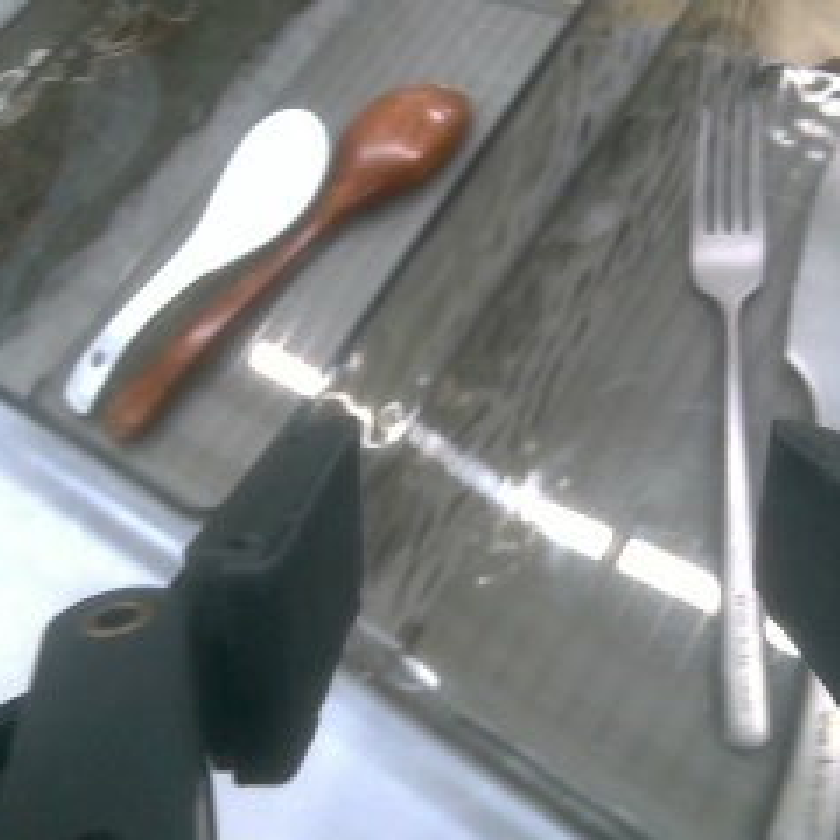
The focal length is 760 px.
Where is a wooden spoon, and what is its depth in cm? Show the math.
Location: (407, 131)
Edge pixels: (120, 389), (455, 91)
Size in pixels = √((455 − 120)² + (389 − 91)²) = 448 px
True size ≈ 16.5 cm
Distance = focal length × true size / size in pixels = 760 × 16.5 / 448 = 28.0 cm
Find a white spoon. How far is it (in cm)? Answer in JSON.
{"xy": [274, 173], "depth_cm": 27.9}
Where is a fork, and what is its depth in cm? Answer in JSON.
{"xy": [726, 236], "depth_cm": 25.4}
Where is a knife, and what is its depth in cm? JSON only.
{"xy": [824, 316], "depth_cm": 23.5}
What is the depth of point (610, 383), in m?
0.24
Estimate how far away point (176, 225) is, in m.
0.30
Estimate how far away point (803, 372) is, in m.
0.23
